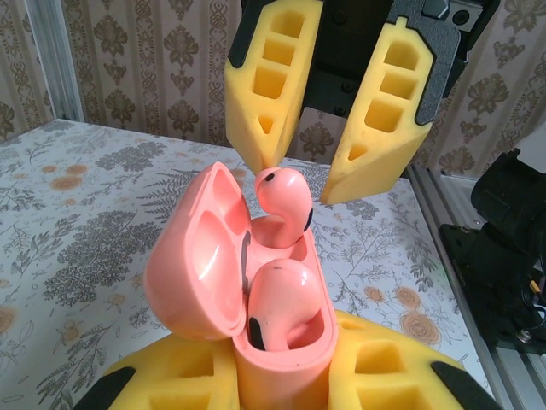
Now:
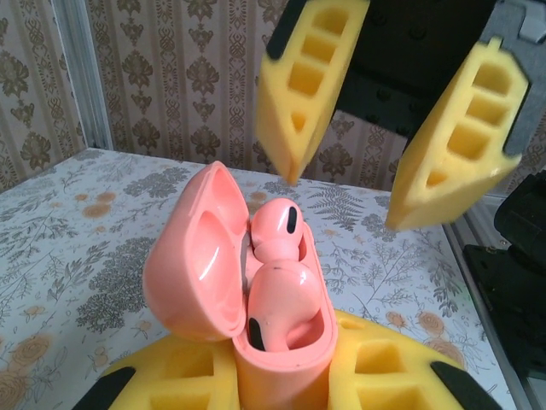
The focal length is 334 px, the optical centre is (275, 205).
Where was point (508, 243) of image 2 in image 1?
[482, 223]
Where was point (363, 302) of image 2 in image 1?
[342, 278]
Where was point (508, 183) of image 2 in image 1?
[482, 166]
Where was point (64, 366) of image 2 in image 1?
[30, 341]
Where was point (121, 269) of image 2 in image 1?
[93, 242]
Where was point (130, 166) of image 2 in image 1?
[103, 138]
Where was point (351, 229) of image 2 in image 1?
[330, 207]
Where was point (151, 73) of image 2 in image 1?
[126, 40]
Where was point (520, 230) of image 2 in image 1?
[496, 206]
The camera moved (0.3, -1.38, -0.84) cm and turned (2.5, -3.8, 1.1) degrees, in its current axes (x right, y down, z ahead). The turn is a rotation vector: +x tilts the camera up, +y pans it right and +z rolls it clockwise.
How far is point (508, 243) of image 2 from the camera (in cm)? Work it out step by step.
Same point in image 1: (482, 223)
Lens distortion: small
Without the rotation = (482, 223) rotated by (-2.5, 3.8, -1.1) degrees = (515, 234)
Disparity in y = 234 - 243 = -9 px, too small to triangulate
Depth by eye ≈ 49.9 cm
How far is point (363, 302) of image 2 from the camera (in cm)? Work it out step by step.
Same point in image 1: (342, 278)
Lens distortion: small
Without the rotation = (342, 278) rotated by (-2.5, 3.8, -1.1) degrees = (368, 293)
Disparity in y = 293 - 302 = -9 px, too small to triangulate
Depth by eye ≈ 38.2 cm
